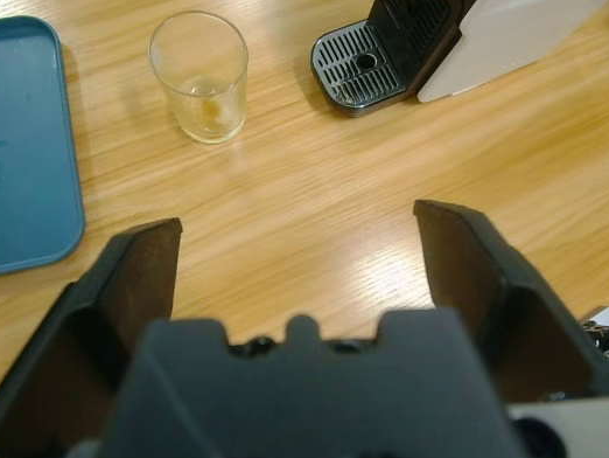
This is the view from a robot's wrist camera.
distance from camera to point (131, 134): 13 inches.
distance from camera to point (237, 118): 12 inches.
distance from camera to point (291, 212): 13 inches.
